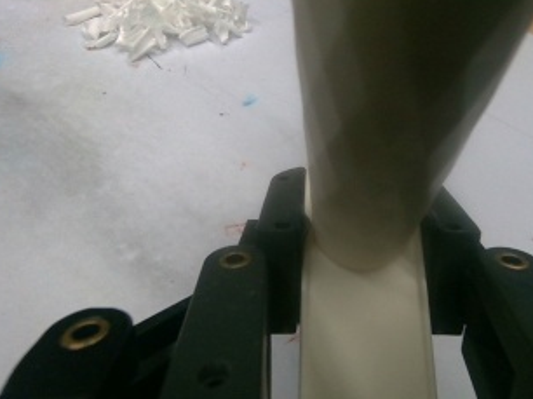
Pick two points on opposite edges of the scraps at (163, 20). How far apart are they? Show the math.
Real size ≈ 14.7 cm
Opposite edges: (67, 20), (246, 20)
Apparent size = 246 - 67 = 179 px
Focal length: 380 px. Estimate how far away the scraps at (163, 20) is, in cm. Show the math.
Distance = focal length · real size / apparent size = 380 · 14.7 / 179 = 31.2 cm
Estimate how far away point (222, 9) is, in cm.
31.3
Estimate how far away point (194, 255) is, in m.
0.19
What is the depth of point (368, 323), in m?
0.08
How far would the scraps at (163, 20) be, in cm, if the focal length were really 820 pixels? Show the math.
Distance = focal length · real size / apparent size = 820 · 14.7 / 179 = 67.3 cm
